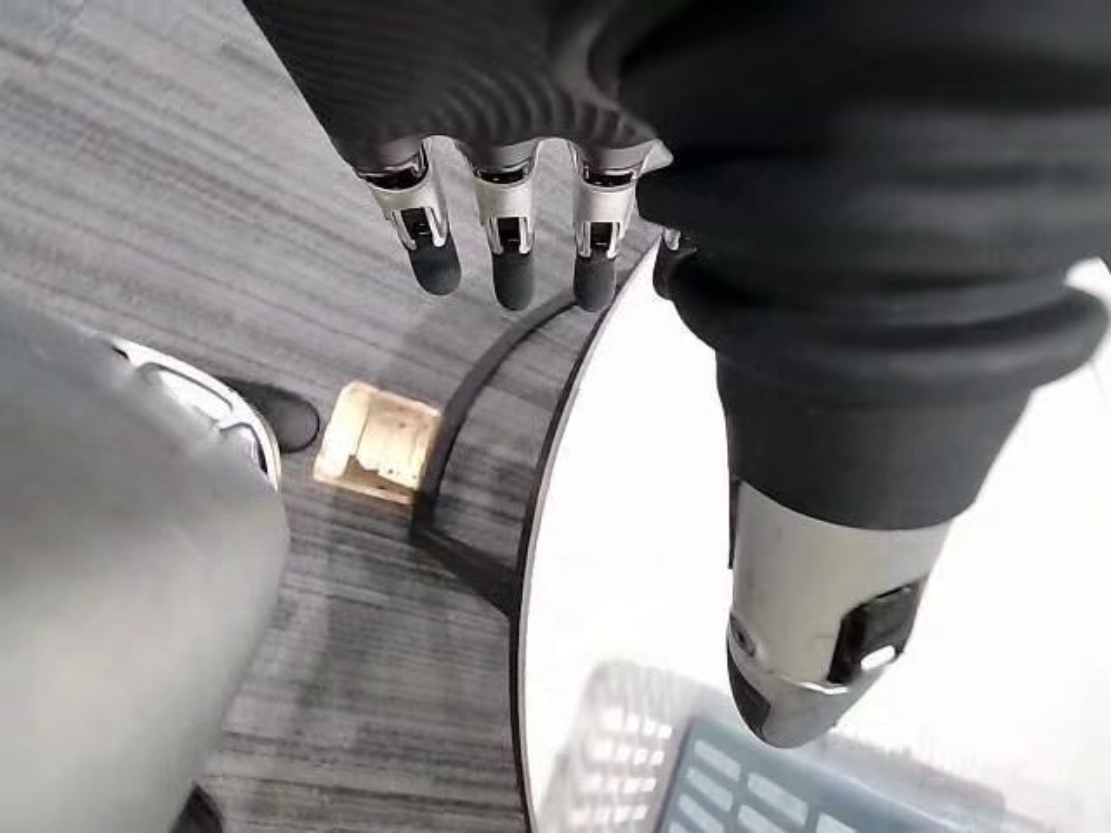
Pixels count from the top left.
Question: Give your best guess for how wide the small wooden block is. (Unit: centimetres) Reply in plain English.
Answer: I'd put it at 10.9 centimetres.

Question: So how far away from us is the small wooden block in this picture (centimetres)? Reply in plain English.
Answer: 58.2 centimetres, roughly.

